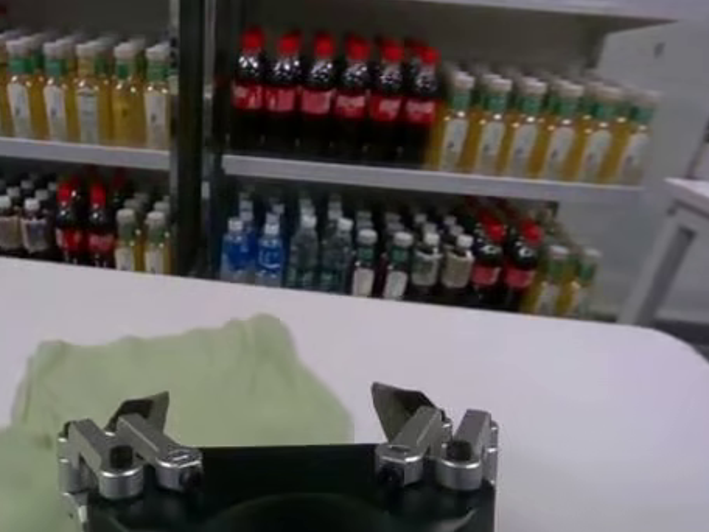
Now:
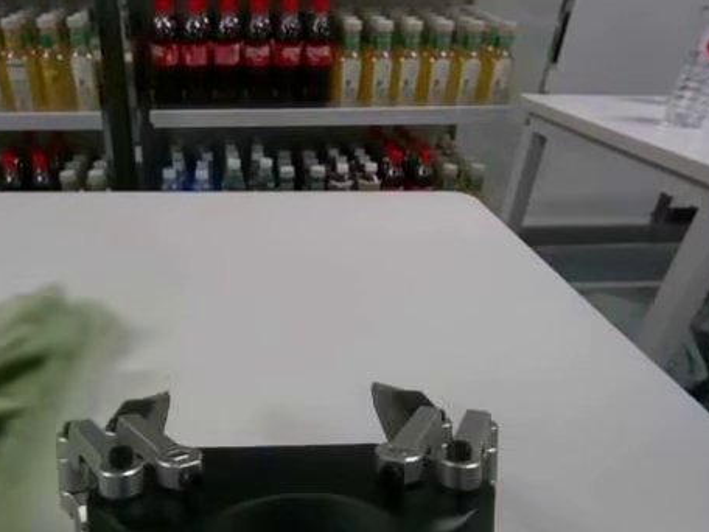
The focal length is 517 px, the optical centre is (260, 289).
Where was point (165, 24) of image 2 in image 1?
[251, 64]
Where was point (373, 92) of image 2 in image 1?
[478, 158]
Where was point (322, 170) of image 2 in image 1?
[408, 238]
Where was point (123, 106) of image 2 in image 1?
[194, 148]
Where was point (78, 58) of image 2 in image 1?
[153, 92]
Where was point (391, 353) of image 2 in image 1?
out of view
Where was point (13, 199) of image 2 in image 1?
[42, 273]
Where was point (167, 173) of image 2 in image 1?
[232, 224]
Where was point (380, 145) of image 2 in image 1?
[473, 214]
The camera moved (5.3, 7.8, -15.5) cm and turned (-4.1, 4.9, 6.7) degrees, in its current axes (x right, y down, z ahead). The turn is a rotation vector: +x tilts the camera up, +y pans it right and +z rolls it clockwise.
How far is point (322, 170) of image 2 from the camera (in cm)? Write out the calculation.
Same point in image 1: (408, 238)
Lens distortion: small
With the camera's turn undone = (408, 238) rotated by (4.1, -4.9, -6.7) degrees = (354, 187)
Disparity in x = 354 − 322 = 32 px
Pixels from centre = 354 − 260 = 94 px
Depth = (focal length × move right − pixels from centre × move ahead) / disparity = (517 × 5.3 − 94 × (-15.5)) / 32 = (2740.1 − (-1457)) / 32 = 4197.1 / 32 = 131.2 cm
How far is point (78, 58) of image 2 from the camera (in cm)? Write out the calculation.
Same point in image 1: (153, 92)
Lens distortion: small
With the camera's turn undone = (153, 92) rotated by (4.1, -4.9, -6.7) degrees = (76, 60)
Disparity in x = 76 − 78 = -2 px, too small to triangulate
Depth by eye ≈ 117.6 cm
